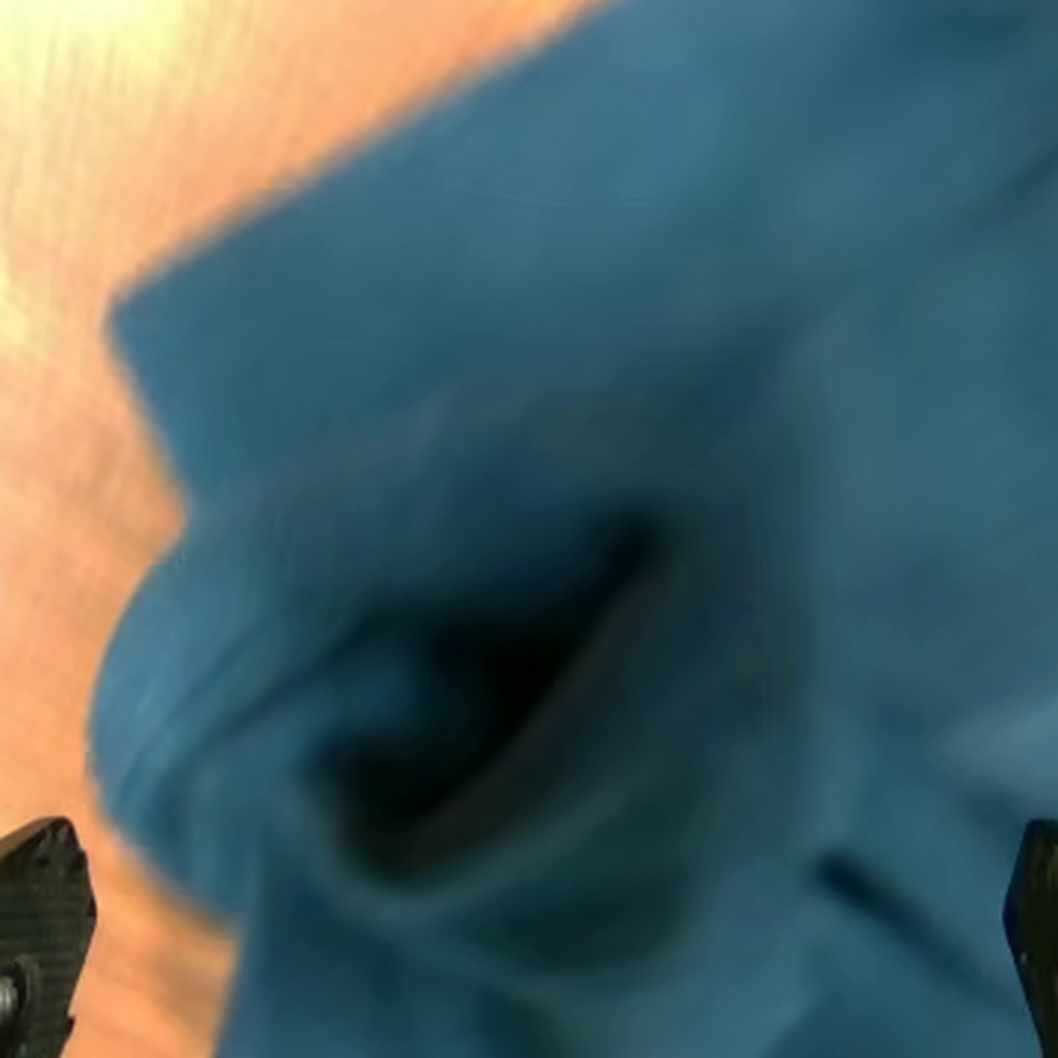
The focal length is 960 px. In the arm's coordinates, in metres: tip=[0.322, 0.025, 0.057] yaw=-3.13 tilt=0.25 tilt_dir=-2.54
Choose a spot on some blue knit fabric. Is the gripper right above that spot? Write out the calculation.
Blue knit fabric: at (827, 421)
Going straight down, the gripper lands at: (468, 611)
Offset right in the image ~ 0.061 m
Offset up in the image ~ 0.029 m
Image right, in the arm's axes = (cos(yaw), sin(yaw)) = (cos(-3.13), sin(-3.13)) = (-1.000, -0.012)
Image up, in the arm's axes = (-sin(yaw), cos(yaw)) = (0.012, -1.000)
Move = offset right * image right + offset up * image up = 0.061 * (-1.000, -0.012) + 0.029 * (0.012, -1.000) = (-0.061, -0.030) m
Goal = tip + move = (0.322, 0.025) + (-0.061, -0.030) = (0.261, -0.005) m
Distance to move = sqrt((-0.061)**2 + (-0.030)**2) = 0.068 m
Lined up (within 0.02 m)? 0.068 >= 0.02, so no
